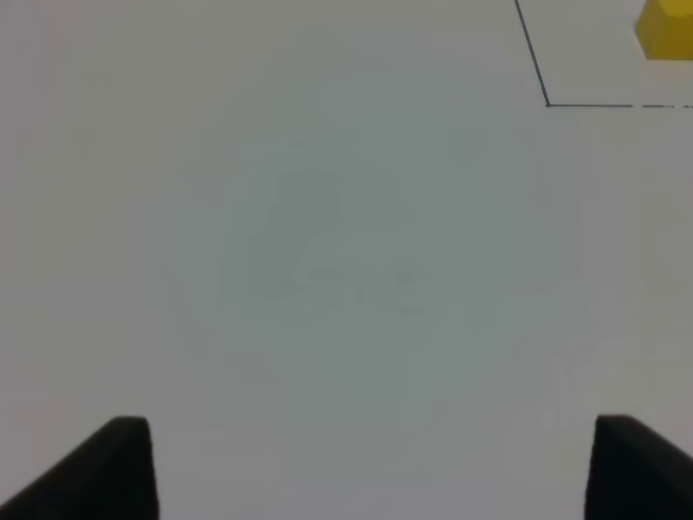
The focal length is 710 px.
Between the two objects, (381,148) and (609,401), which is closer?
(609,401)

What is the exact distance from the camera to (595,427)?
1.166ft

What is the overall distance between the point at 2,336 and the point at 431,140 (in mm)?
288

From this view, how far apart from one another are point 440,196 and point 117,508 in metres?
0.367

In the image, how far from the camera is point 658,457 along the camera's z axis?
4.18 inches

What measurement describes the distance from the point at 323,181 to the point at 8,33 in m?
0.270

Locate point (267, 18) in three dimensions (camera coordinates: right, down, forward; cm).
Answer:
(-6.1, -18.9, 56.6)

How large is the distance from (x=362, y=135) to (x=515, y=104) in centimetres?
11.8

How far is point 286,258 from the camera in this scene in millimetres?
417

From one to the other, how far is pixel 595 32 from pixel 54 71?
16.28 inches

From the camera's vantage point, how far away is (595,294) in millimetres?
412

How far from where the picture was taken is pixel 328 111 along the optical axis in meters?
0.503

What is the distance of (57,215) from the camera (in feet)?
1.405

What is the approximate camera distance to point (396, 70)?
21.09 inches

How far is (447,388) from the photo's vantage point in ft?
1.204

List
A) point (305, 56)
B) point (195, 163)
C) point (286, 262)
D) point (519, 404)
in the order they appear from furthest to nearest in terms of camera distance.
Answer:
1. point (305, 56)
2. point (195, 163)
3. point (286, 262)
4. point (519, 404)

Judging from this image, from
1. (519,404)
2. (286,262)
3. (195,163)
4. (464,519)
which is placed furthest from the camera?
(195,163)

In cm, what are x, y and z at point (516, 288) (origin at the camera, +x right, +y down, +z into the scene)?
(9.8, 1.7, 41.2)

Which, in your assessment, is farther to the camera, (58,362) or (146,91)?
(146,91)

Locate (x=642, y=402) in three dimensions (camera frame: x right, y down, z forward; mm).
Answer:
(152, 73, 369)

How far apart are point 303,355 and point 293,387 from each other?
0.064 ft

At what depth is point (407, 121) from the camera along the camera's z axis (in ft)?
1.644

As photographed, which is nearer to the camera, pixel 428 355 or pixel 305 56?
pixel 428 355
